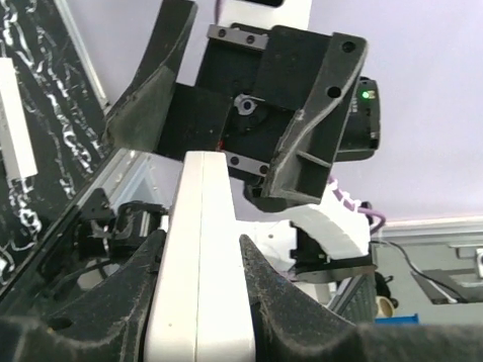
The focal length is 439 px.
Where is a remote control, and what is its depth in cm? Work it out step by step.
Pixel: (201, 269)
Edges: (156, 286), (245, 286)
Span in pixels = 245 - 156 = 89 px
True span ≈ 1.8 cm
Depth = focal length · true span / span in pixels = 439 · 1.8 / 89 = 8.9 cm
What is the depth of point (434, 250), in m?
0.857
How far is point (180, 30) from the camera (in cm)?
26.8
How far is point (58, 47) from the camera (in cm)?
68.6
